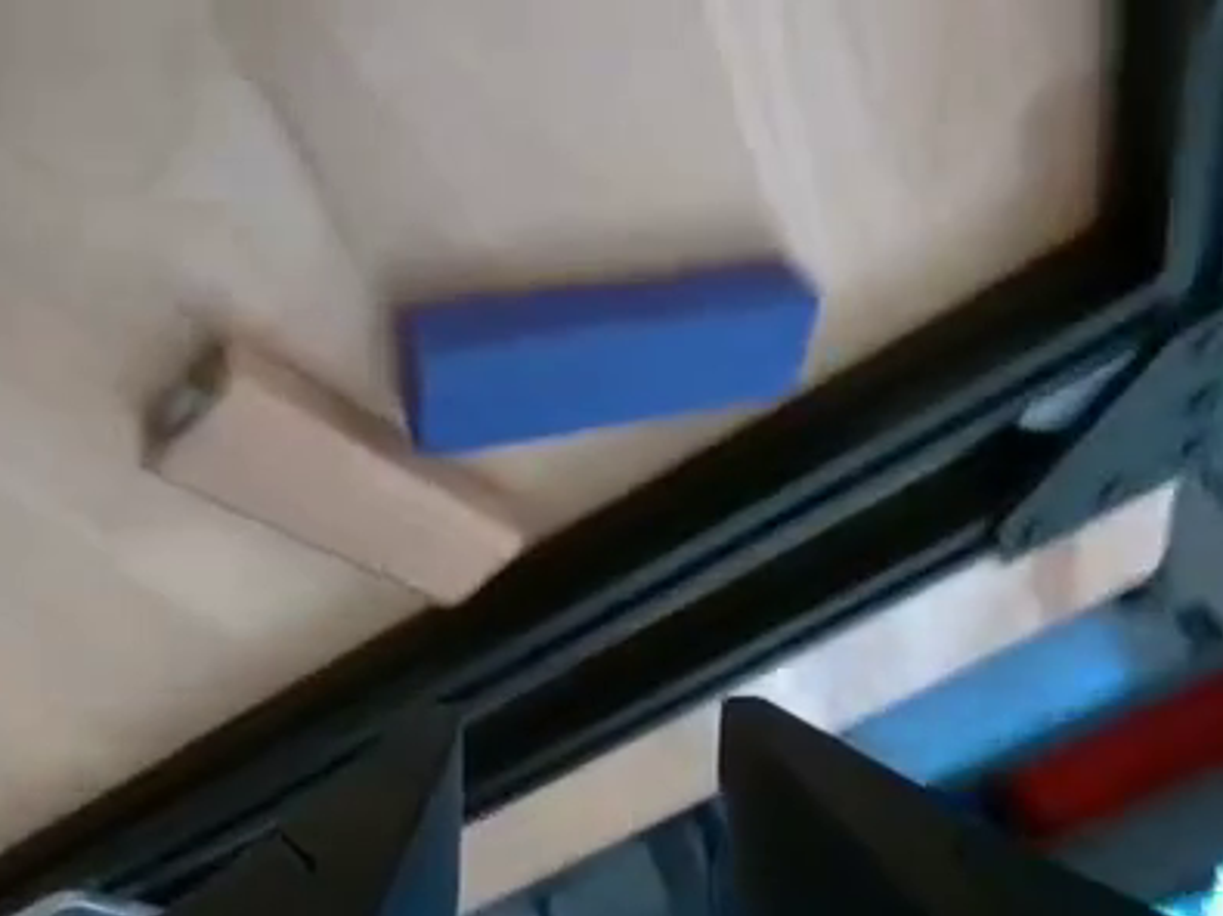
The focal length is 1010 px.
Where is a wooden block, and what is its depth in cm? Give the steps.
Position in the image: (326, 471)
Edges: (300, 544), (377, 416)
Size in pixels = sqrt((377 - 300)**2 + (544 - 416)**2) = 149 px
Real size ~ 2.9 cm
Distance = focal length * real size / size in pixels = 1010 * 2.9 / 149 = 19.7 cm
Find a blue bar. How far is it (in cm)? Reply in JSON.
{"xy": [605, 348], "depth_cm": 17.7}
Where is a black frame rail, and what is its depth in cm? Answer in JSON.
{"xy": [791, 512], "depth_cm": 22.7}
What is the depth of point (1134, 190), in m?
0.20
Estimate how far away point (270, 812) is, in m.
0.26
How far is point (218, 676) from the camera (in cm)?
24.2
